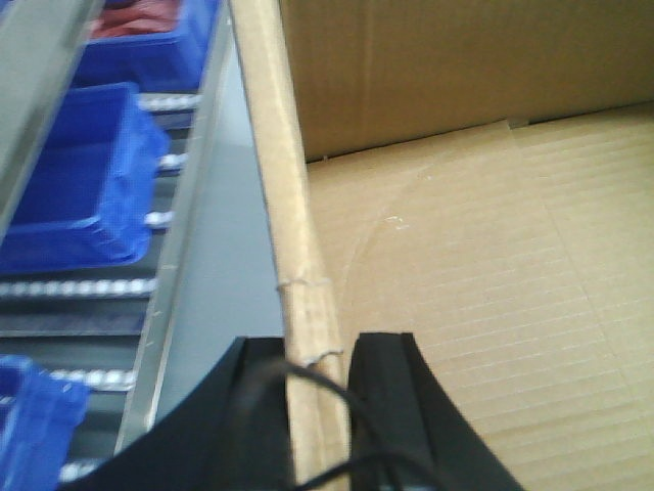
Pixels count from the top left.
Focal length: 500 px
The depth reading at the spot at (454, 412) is 8.4 cm.
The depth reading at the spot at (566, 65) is 30.2 cm.
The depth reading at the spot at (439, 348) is 28.7 cm.
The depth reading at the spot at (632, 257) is 29.7 cm.
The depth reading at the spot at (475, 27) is 26.6 cm.
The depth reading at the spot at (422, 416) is 8.2 cm.
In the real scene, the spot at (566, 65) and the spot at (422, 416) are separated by 28.5 cm, point to point.
